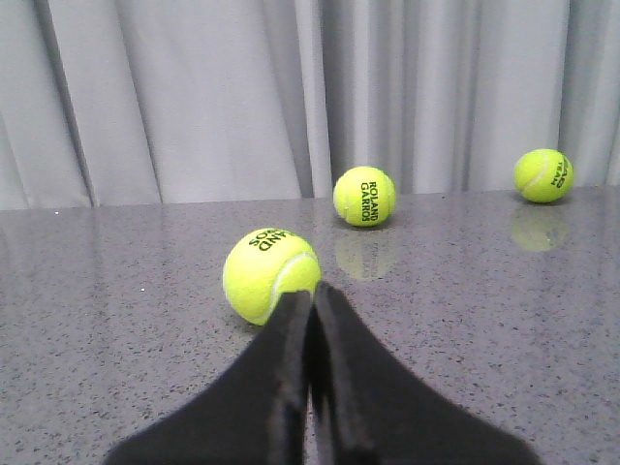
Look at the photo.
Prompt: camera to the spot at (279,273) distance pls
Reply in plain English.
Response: That's 302 millimetres.

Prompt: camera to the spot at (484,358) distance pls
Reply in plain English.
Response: That's 286 millimetres.

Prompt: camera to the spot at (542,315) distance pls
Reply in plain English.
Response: That's 331 millimetres.

